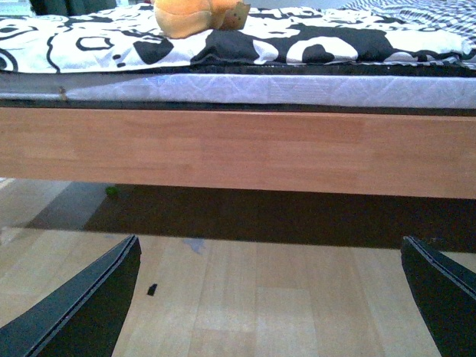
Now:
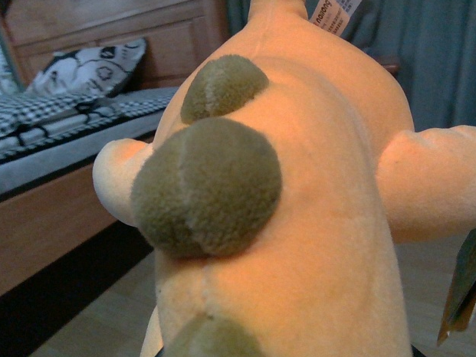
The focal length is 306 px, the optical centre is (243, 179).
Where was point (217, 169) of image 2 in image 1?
out of view
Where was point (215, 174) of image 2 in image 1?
out of view
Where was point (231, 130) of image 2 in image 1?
out of view
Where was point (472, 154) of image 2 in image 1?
out of view
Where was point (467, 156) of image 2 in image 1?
out of view
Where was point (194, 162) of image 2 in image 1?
out of view
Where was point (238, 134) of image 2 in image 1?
out of view
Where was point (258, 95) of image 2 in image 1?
out of view
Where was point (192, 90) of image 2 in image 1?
out of view
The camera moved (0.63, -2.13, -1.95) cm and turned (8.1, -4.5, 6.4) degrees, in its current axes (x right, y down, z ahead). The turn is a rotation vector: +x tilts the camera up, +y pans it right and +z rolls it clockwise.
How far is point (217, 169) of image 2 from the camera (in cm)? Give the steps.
Match in image 1: out of view, so can't triangulate
Estimated depth ≈ 6.4 cm
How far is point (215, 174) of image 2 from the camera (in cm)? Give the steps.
Match in image 1: out of view, so can't triangulate
Estimated depth ≈ 6.3 cm
